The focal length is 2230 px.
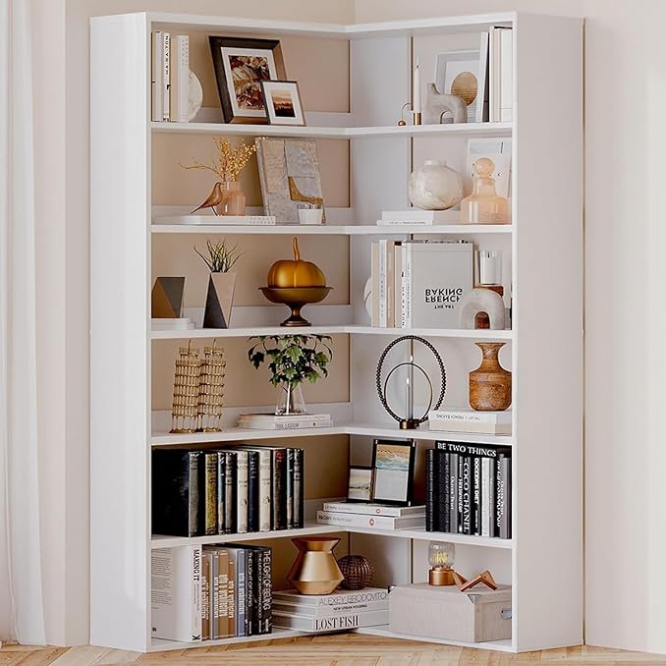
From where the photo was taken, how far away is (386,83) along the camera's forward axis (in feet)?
24.1

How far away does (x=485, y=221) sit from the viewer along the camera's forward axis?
6.75 meters

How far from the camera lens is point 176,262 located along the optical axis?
7.00 metres

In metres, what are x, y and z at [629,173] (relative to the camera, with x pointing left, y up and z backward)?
(-0.88, 0.48, -6.67)

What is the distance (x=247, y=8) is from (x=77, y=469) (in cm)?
164

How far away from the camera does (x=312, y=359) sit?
23.3ft

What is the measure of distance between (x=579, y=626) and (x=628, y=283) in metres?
1.05

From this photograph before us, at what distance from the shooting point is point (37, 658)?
21.1 ft

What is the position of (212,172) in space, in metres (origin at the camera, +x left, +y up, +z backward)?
(0.38, 0.51, -7.14)

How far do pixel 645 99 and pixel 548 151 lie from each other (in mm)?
325

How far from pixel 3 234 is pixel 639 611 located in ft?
7.22

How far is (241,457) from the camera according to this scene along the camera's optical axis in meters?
6.79

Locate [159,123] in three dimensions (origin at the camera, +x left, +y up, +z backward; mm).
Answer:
(509, 616, -6552)

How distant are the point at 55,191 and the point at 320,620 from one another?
1.54 metres

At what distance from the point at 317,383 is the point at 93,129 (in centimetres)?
128

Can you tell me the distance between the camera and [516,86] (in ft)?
21.5

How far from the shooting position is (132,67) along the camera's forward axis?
21.5 ft

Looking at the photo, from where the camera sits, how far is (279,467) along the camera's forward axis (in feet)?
22.7
